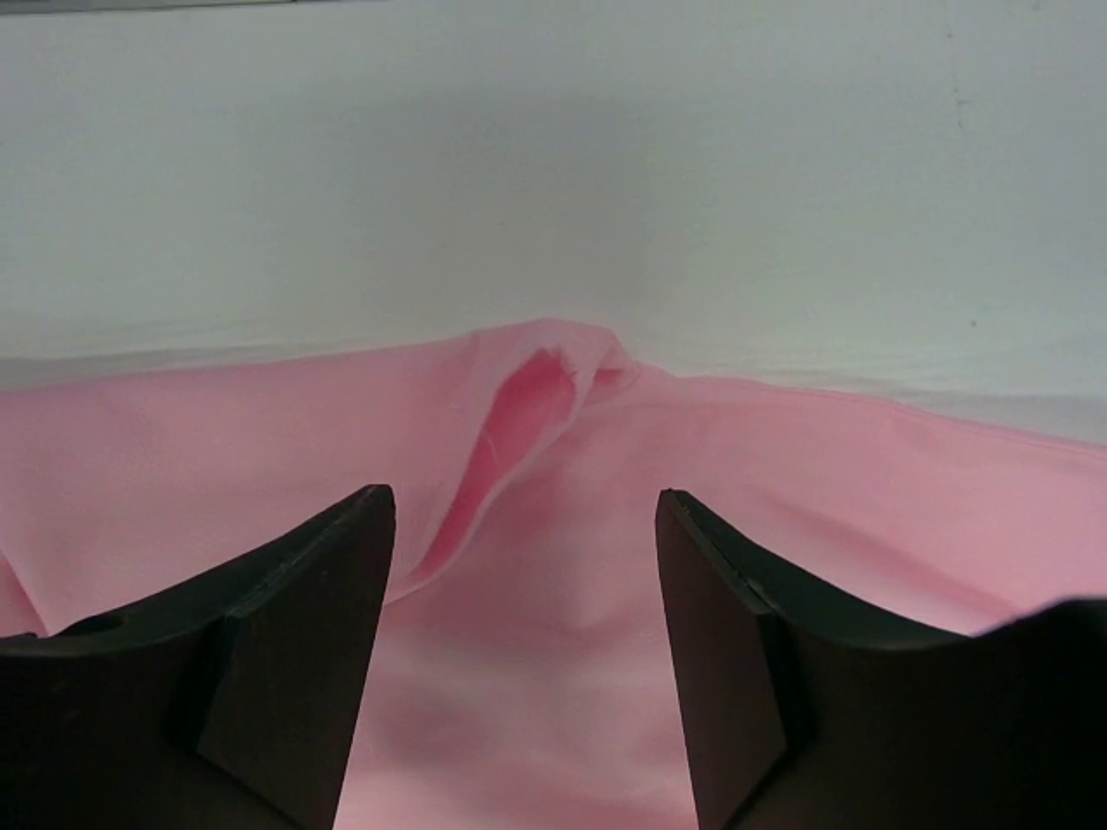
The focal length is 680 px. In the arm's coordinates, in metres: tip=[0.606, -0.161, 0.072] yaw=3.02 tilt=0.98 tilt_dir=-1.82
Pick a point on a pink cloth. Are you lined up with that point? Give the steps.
Pink cloth: at (521, 709)
Going straight down, the gripper lands at: (501, 499)
Offset right in the image: about 0.006 m
Offset up in the image: about -0.057 m
Image right, in the arm's axes = (cos(yaw), sin(yaw)) = (cos(3.02), sin(3.02)) = (-0.993, 0.121)
Image up, in the arm's axes = (-sin(yaw), cos(yaw)) = (-0.121, -0.993)
Move = offset right * image right + offset up * image up = 0.006 * (-0.993, 0.121) + (-0.057) * (-0.121, -0.993) = (0.001, 0.057) m
Goal = tip + move = (0.606, -0.161) + (0.001, 0.057) = (0.607, -0.104) m
Distance to move = sqrt(0.001^2 + 0.057^2) = 0.057 m
Lined up (within 0.02 m)? 0.057 >= 0.02, so no
